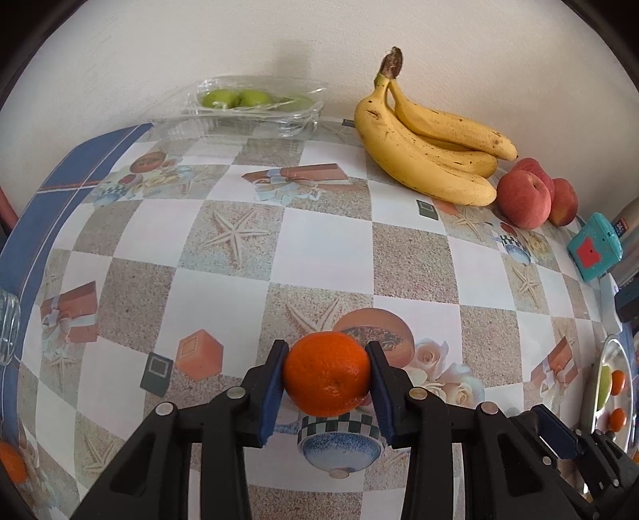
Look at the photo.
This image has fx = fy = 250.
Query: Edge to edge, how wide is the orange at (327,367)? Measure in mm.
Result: 35 mm
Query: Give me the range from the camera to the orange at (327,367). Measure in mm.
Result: 89 mm
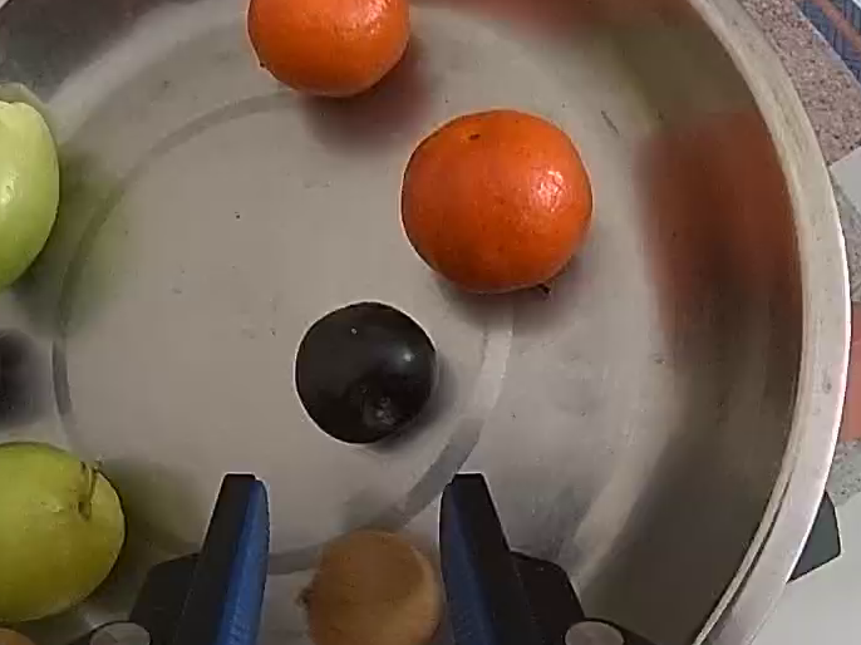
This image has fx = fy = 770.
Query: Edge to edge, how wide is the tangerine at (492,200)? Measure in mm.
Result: 35 mm
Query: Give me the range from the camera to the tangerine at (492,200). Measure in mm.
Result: 130 mm
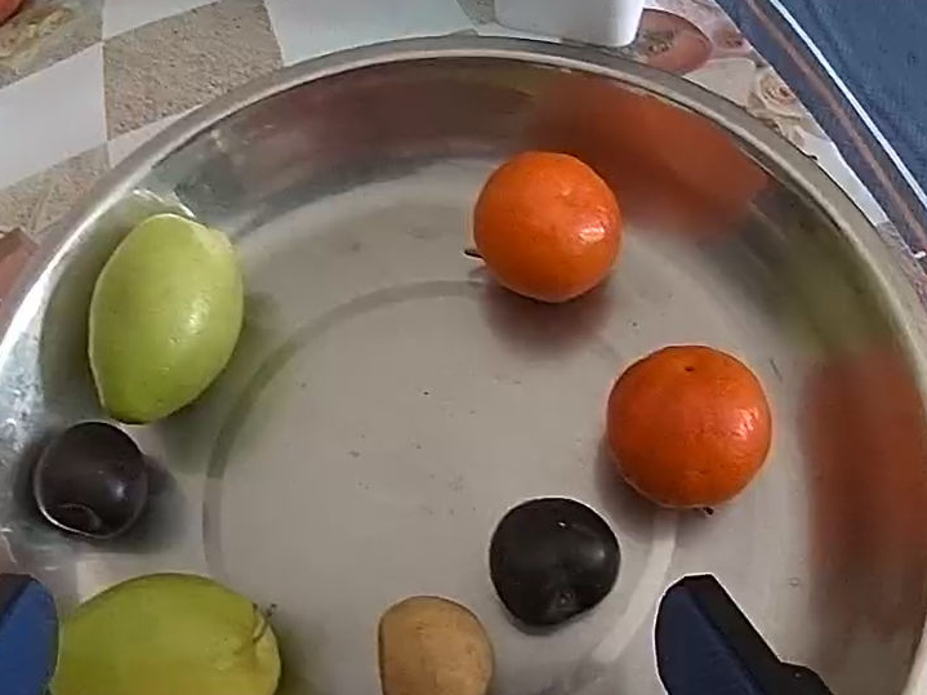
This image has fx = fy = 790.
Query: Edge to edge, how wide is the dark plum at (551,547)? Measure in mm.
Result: 26 mm
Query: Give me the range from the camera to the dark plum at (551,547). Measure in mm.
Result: 149 mm
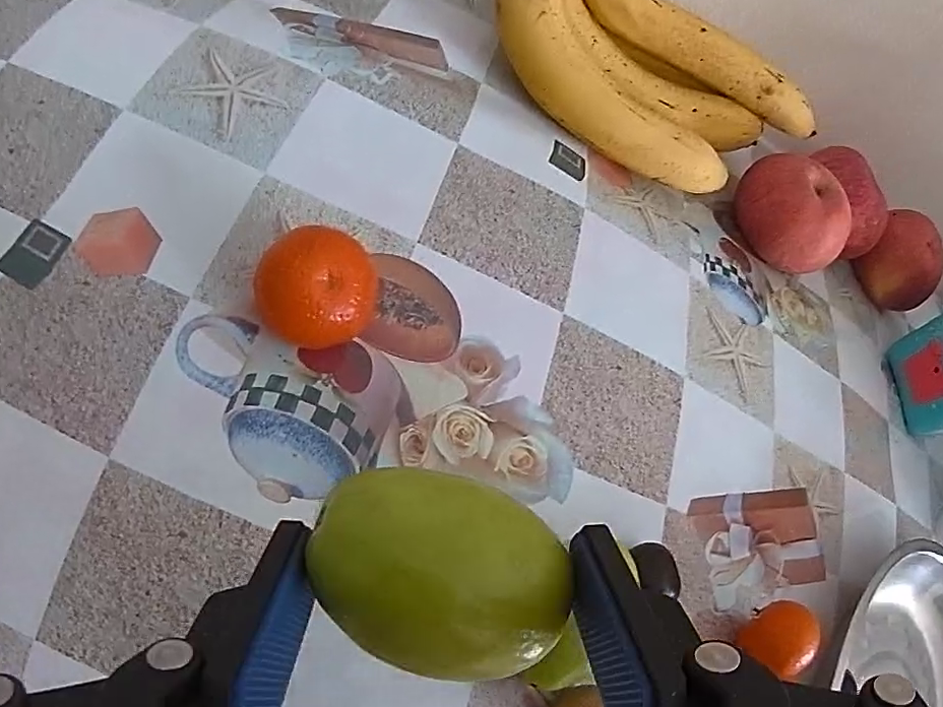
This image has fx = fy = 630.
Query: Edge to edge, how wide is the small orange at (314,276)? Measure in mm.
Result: 39 mm
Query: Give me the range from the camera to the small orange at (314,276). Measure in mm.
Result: 182 mm
